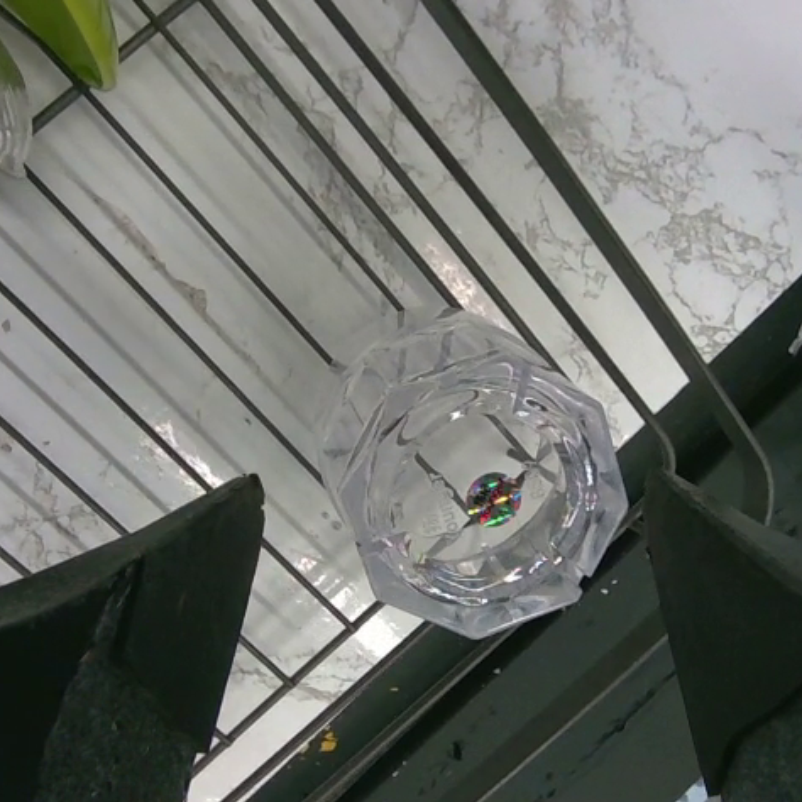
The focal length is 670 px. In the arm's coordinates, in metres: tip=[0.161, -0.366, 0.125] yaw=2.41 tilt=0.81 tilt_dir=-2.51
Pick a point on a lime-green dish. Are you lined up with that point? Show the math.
Lime-green dish: pixel (75, 29)
Where the gripper would land, going straight down: (450, 490)
Gap right in the image ≈ -0.077 m
Gap up in the image ≈ 0.101 m
Image right, in the arm's axes = (cos(yaw), sin(yaw)) = (cos(2.41), sin(2.41)) = (-0.744, 0.668)
Image up, in the arm's axes = (-sin(yaw), cos(yaw)) = (-0.668, -0.744)
Move = gap right × image right + gap up × image up = -0.077 × (-0.744, 0.668) + 0.101 × (-0.668, -0.744) = (-0.010, -0.127) m
Target = tip + move = (0.161, -0.366) + (-0.010, -0.127) = (0.151, -0.493) m
Distance to move = √((-0.010)² + (-0.127)²) = 0.127 m
Lined up (within 0.02 m)? 0.127 ≥ 0.02, so no
